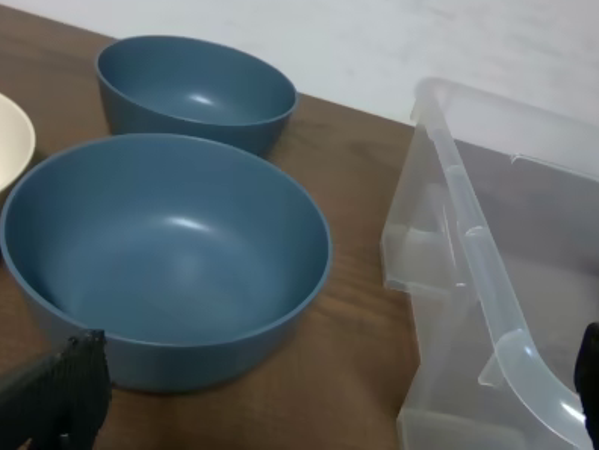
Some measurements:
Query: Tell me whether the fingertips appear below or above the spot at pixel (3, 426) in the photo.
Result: In the photo, the fingertips are above the spot at pixel (3, 426).
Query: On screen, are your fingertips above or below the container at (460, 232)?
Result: In the picture, the fingertips are below the container at (460, 232).
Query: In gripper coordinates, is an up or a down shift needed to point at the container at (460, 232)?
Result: It's down in the gripper's frame.
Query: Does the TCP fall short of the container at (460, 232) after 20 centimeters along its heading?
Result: No.
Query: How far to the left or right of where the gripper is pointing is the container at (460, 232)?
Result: Roughly 5.5 centimeters right.
